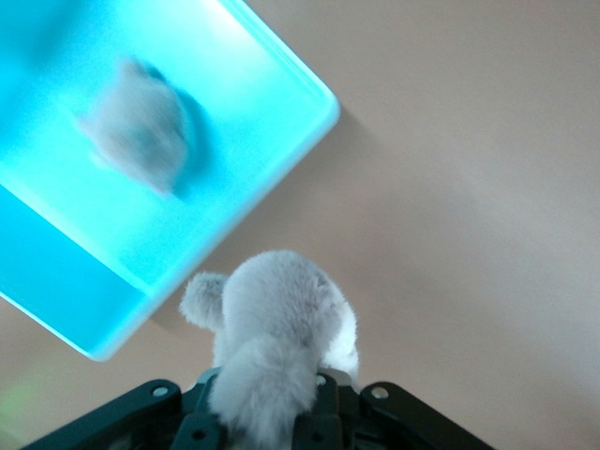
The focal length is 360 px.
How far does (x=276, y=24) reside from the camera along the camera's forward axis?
1.030 feet

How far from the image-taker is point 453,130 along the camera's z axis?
338 mm

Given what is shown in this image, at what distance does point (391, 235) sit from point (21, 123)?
39.1 cm

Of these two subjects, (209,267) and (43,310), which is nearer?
(43,310)

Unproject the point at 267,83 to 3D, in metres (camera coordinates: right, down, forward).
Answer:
(-0.032, -0.133, 0.332)

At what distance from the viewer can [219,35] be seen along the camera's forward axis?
1.047 feet

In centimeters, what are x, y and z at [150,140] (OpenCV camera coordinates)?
(-12.3, -7.2, 29.1)

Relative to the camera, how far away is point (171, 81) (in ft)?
1.10

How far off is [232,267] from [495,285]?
11.46 inches

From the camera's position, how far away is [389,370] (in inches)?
17.65

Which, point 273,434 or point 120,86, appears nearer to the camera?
point 273,434

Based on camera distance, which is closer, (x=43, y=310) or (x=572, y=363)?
(x=43, y=310)

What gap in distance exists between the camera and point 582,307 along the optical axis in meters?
0.40

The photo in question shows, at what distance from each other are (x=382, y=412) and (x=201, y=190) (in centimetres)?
31.4

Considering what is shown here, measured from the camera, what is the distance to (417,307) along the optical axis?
412mm

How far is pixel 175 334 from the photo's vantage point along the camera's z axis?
0.45 meters

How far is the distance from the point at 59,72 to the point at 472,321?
499 millimetres
